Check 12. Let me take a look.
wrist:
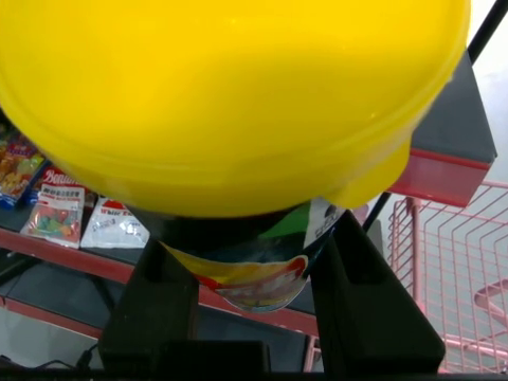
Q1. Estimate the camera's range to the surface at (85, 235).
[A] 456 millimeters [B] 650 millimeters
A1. [B]

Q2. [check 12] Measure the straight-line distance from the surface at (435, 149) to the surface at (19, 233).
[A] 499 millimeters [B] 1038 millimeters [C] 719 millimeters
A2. [C]

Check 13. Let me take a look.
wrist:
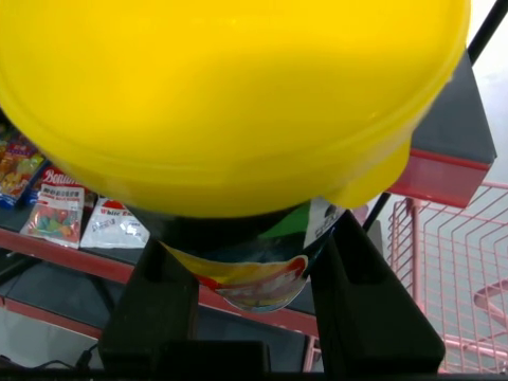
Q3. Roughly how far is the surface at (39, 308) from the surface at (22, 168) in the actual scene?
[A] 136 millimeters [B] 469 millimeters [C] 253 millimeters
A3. [B]

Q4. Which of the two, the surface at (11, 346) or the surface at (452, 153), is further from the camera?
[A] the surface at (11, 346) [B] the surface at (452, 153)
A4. [A]

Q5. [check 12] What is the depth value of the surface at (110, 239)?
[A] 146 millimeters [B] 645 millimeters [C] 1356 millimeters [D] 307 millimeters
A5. [B]

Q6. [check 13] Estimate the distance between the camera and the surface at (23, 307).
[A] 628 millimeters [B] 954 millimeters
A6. [B]

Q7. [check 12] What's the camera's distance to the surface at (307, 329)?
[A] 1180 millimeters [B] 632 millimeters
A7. [B]

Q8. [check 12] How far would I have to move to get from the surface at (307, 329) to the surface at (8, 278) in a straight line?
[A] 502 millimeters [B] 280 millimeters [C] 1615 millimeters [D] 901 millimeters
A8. [D]

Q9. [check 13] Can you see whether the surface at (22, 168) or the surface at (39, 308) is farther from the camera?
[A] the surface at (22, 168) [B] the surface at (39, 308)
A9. [B]

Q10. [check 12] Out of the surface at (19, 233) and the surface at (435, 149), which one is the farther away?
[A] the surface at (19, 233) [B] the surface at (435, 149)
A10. [A]

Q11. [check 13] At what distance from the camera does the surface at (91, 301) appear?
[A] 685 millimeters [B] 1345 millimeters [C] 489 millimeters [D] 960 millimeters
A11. [D]

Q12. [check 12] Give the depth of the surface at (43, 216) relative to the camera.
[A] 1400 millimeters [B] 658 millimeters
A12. [B]

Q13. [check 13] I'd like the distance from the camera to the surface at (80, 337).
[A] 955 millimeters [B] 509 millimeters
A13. [A]

